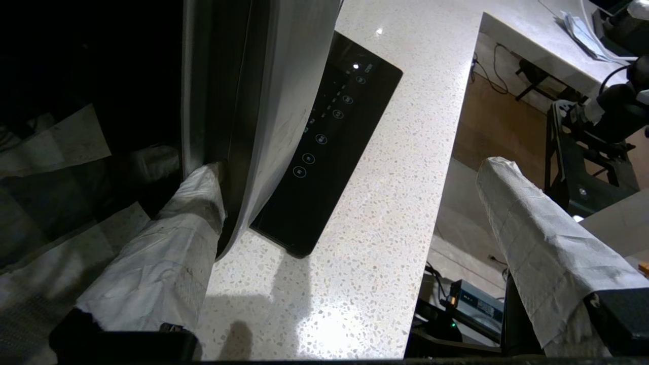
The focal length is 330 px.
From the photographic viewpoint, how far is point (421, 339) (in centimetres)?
89.8

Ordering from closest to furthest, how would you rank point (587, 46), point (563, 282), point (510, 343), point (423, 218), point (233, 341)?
point (563, 282) → point (233, 341) → point (423, 218) → point (510, 343) → point (587, 46)

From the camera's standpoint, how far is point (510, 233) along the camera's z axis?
99 mm

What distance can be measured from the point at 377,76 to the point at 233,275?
31.0 cm

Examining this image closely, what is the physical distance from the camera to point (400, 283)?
288 mm

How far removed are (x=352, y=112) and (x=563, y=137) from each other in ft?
1.415

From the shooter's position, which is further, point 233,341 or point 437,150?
point 437,150

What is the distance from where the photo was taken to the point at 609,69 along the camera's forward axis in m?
0.742

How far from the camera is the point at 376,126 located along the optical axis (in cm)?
37.8

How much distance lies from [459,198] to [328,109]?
1.360 metres

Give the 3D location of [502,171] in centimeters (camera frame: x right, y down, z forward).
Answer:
(5.8, -0.5, 10.8)

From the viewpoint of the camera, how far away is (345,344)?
0.809ft

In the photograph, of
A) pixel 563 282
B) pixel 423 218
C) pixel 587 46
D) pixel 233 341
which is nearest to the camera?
pixel 563 282

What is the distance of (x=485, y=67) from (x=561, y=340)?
101.65 inches

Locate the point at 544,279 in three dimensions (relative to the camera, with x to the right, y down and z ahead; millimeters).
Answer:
(55, 23, 82)

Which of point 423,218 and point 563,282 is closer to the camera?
point 563,282

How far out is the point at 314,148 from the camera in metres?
0.330

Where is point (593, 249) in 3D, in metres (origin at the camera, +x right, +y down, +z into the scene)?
(0.065, 0.015, 0.079)

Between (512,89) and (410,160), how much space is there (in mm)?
2291

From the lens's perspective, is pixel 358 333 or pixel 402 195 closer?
pixel 358 333

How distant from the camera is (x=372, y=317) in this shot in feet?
0.866

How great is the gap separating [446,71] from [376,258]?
13.75 inches

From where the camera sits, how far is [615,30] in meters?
0.848
